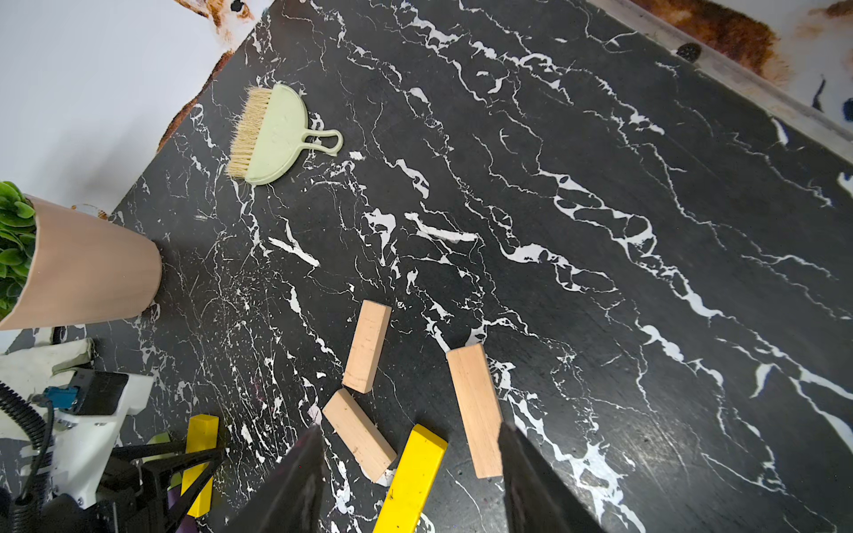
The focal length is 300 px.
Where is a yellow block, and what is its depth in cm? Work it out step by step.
Pixel: (424, 450)
Opposite edges: (394, 477), (430, 491)
Size in pixels = √((430 − 394)² + (491 − 477)²) = 39 px
True size ≈ 3.1 cm
Depth = focal length × true size ÷ size in pixels = 300 × 3.1 ÷ 39 = 23.8 cm
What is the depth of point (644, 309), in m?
0.215
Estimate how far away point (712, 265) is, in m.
0.205
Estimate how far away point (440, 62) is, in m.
0.304
